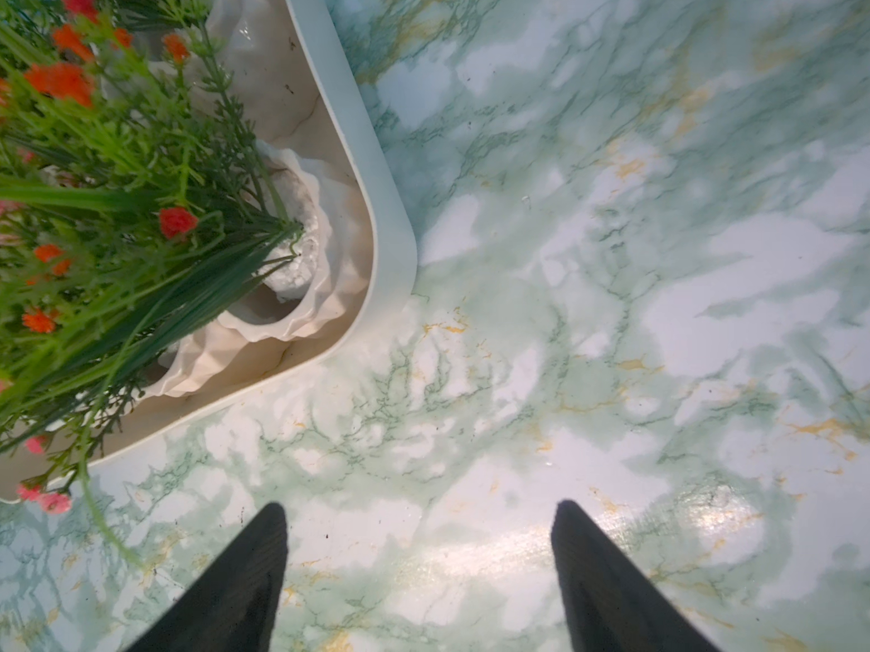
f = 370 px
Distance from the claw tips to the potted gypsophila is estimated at thirteen centimetres.
